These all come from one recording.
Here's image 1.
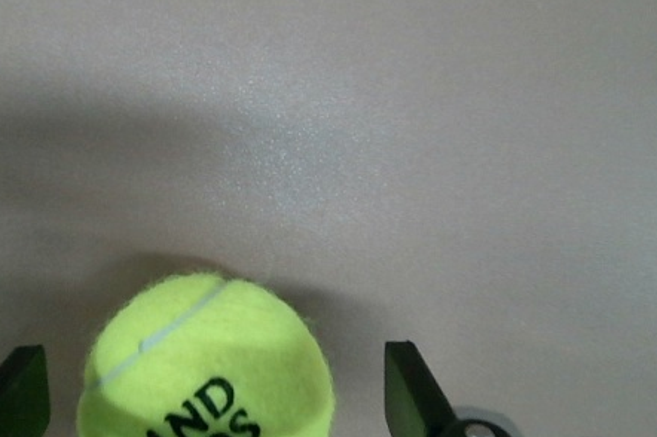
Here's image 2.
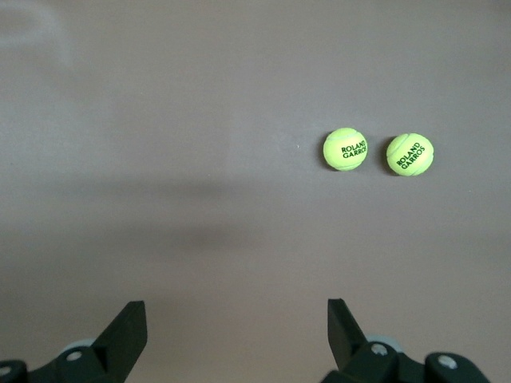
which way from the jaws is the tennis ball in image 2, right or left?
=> right
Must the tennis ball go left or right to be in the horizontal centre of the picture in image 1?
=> right
